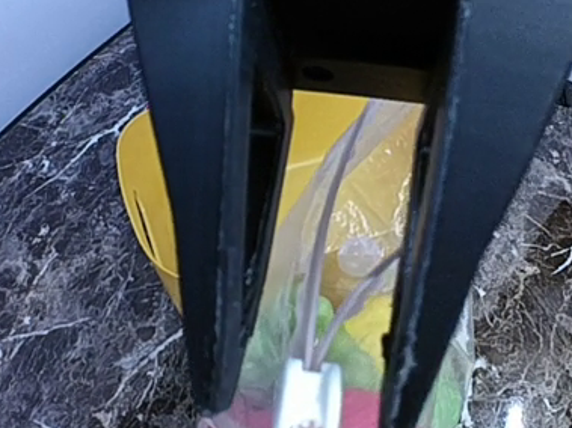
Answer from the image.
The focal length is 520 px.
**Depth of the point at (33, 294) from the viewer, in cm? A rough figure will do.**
Around 45 centimeters

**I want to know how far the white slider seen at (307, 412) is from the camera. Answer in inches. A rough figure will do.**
Around 3 inches

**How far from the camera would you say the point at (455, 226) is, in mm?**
Around 70 millimeters

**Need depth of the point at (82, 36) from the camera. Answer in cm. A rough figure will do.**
Around 74 centimeters

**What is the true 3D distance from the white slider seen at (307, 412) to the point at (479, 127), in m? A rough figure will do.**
Around 0.05 meters

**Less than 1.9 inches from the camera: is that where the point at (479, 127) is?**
No

